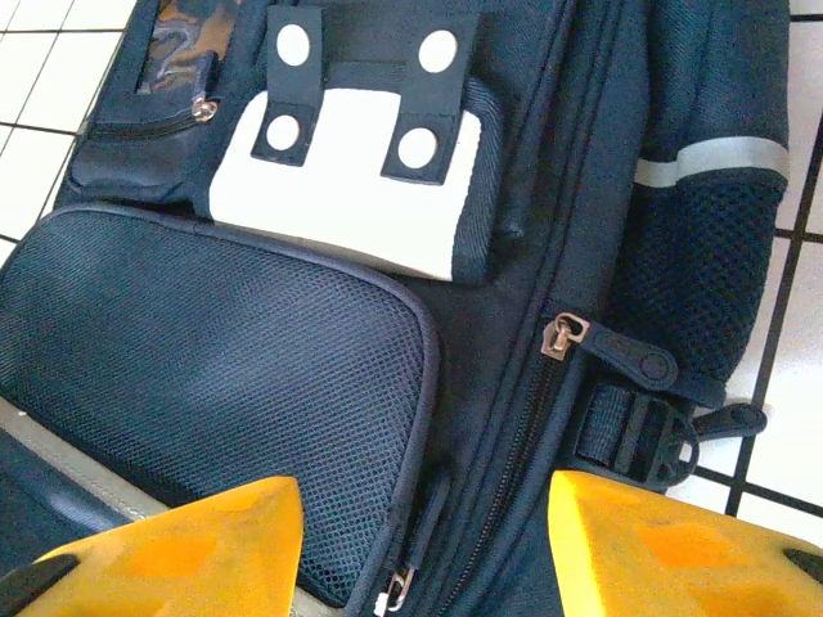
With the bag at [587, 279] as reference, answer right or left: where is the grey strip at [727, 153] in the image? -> Right.
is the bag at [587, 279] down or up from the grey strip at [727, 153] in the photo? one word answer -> Down.
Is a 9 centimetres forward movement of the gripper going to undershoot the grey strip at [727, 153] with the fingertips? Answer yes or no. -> Yes.
